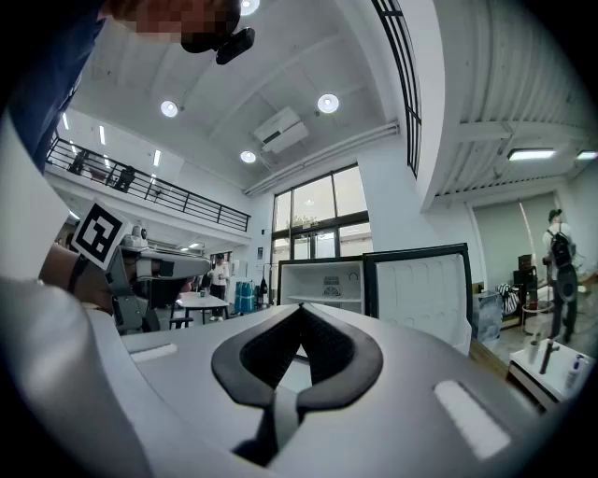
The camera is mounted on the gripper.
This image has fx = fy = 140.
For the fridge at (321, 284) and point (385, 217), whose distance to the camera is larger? point (385, 217)
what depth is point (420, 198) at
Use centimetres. approx. 238 centimetres
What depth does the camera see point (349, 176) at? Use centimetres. approx. 405 centimetres
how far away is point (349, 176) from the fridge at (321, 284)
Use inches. approx. 164 inches
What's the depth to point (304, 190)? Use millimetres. approx. 5074 millimetres
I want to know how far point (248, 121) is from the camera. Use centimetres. approx. 342 centimetres
